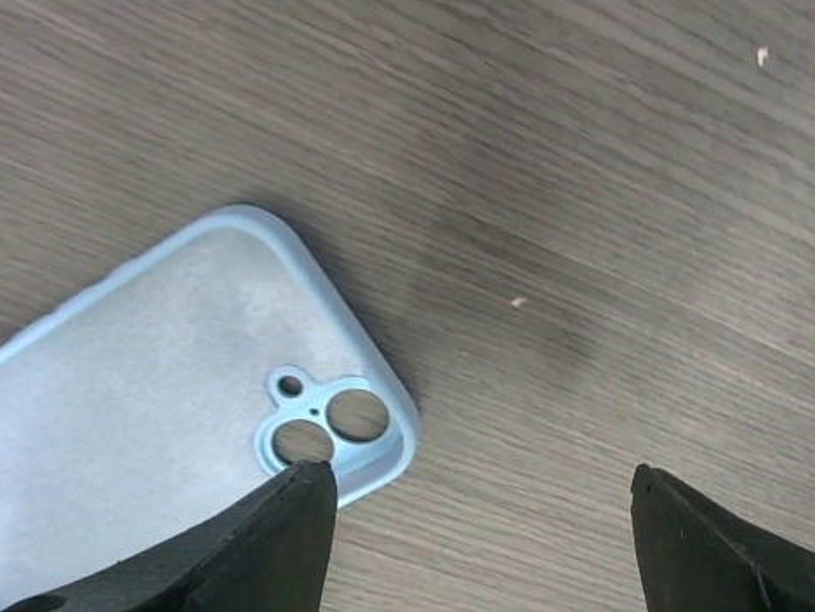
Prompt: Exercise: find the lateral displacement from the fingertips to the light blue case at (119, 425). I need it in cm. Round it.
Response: 9 cm left or so.

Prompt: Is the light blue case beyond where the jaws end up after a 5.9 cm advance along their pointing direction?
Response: no

